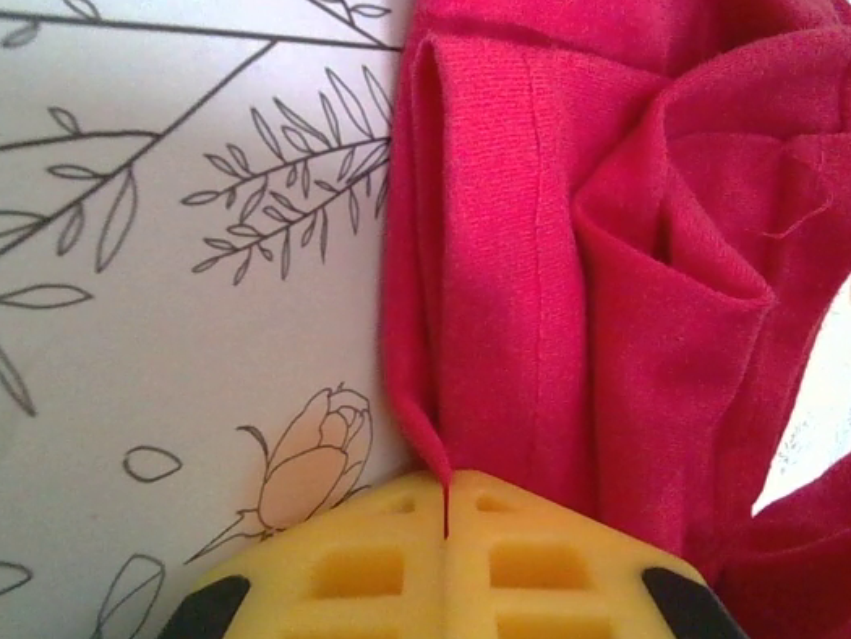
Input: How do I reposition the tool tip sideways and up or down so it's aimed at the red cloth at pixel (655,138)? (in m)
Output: Right by 0.031 m and up by 0.049 m.
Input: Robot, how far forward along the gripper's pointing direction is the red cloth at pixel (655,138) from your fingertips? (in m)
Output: Approx. 0.023 m.
